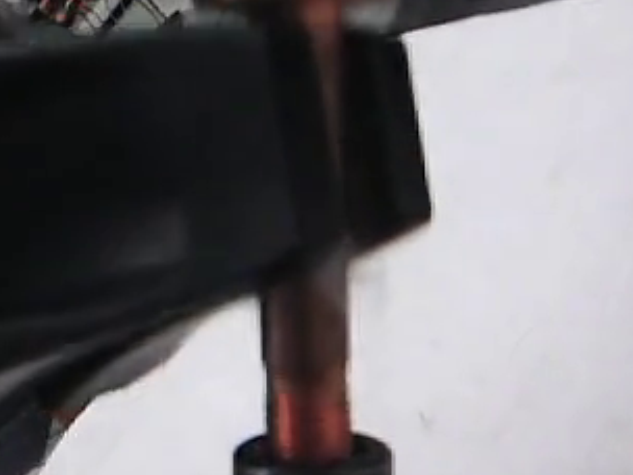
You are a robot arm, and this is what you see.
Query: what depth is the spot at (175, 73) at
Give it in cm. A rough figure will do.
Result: 10
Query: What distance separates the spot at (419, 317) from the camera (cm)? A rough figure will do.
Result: 54
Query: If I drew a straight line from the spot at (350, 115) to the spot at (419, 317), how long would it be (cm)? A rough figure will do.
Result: 44
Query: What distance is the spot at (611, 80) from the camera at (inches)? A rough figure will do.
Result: 22
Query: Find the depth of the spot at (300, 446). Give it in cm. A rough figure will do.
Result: 10
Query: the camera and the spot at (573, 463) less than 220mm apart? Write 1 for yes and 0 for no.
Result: 0
